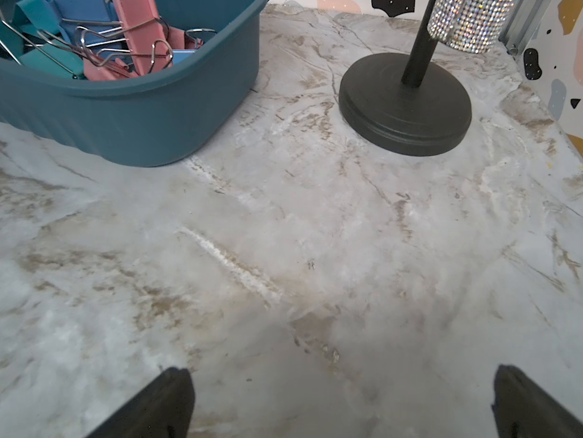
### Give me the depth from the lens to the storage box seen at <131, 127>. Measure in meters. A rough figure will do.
0.18

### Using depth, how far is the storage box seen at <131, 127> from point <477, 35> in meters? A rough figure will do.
0.19

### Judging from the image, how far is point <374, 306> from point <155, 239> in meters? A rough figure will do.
0.12

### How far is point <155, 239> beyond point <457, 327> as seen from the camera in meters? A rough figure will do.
0.03

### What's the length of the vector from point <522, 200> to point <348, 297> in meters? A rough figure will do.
0.15

